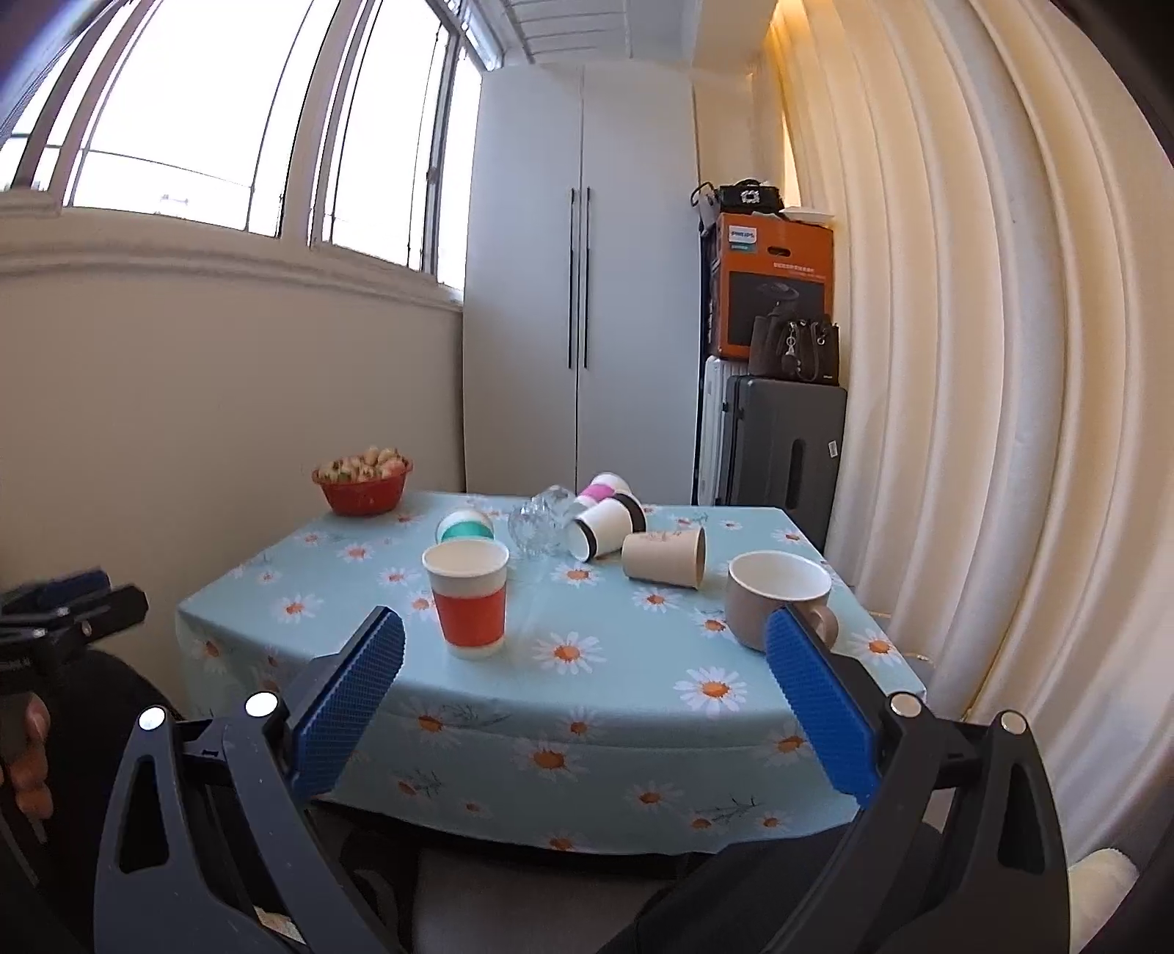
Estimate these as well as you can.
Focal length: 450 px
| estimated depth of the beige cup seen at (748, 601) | 14 inches. |
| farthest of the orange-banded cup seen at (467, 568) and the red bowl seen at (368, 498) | The red bowl. |
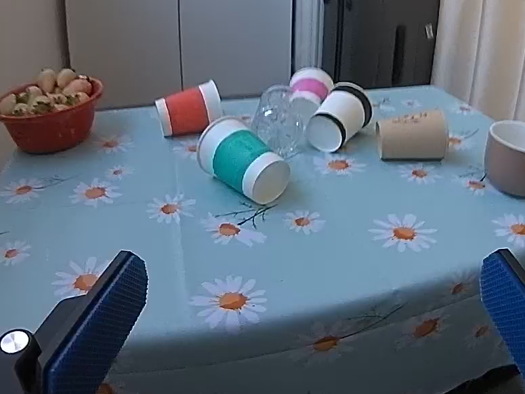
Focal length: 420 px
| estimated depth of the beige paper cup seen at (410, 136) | 21 inches. |
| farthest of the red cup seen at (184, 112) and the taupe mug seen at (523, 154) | The red cup. |
